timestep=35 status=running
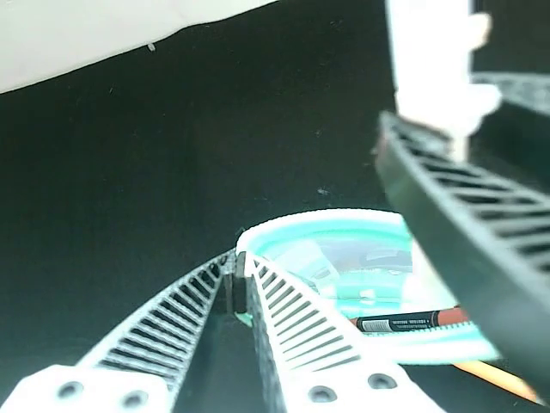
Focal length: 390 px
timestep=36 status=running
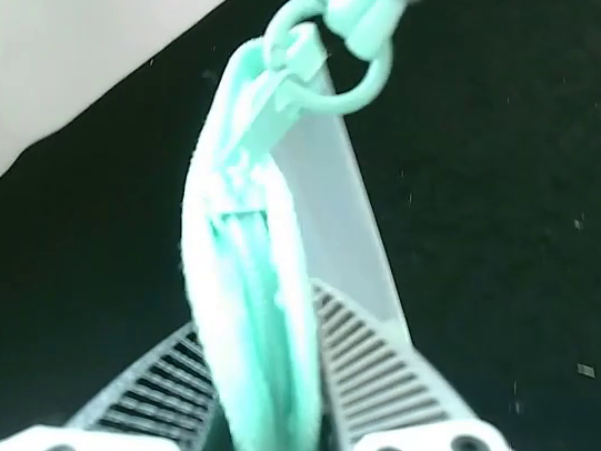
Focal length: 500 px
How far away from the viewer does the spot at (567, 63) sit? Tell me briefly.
29.4 cm or so.
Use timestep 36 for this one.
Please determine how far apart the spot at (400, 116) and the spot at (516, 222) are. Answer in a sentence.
My estimate is 10.0 cm.
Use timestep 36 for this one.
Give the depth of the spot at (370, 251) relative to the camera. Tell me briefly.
29.8 cm, roughly.
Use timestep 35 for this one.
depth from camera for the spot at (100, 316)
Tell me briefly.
Maybe 33.5 cm.
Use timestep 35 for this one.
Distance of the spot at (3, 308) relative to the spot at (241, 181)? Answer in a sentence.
I get 24.8 cm.
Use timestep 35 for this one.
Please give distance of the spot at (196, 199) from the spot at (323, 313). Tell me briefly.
About 25.0 cm apart.
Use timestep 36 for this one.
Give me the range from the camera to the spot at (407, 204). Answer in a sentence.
That's 30.2 cm.
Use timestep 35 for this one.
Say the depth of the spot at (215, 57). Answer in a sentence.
It's roughly 34.7 cm from the lens.
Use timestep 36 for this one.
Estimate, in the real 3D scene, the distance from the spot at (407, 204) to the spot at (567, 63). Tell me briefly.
Close to 12.7 cm.
